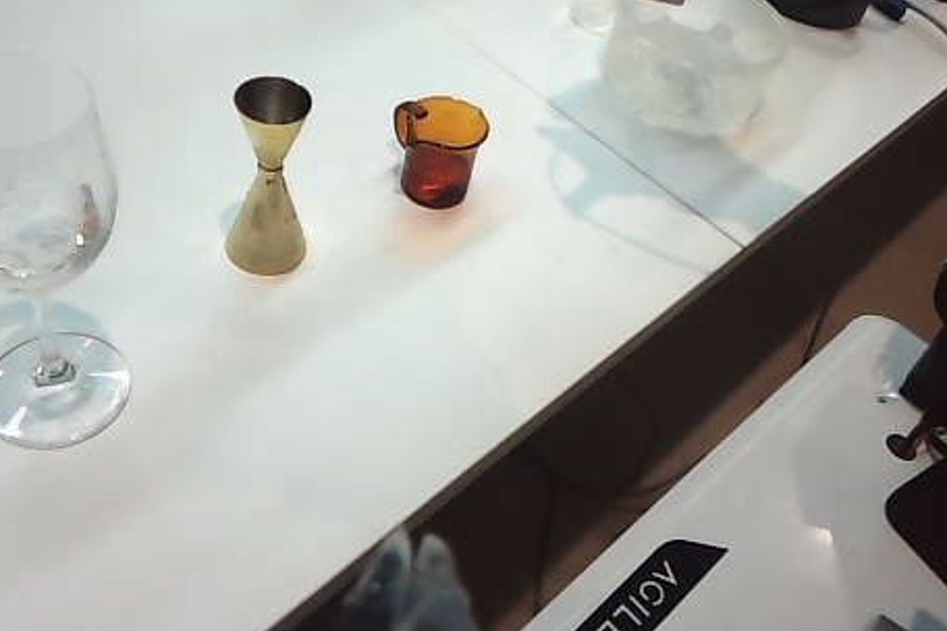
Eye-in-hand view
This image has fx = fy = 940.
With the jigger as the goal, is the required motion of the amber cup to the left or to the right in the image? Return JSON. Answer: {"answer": "left"}
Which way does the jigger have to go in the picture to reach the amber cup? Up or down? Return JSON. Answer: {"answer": "up"}
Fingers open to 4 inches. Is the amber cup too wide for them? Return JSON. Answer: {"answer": false}
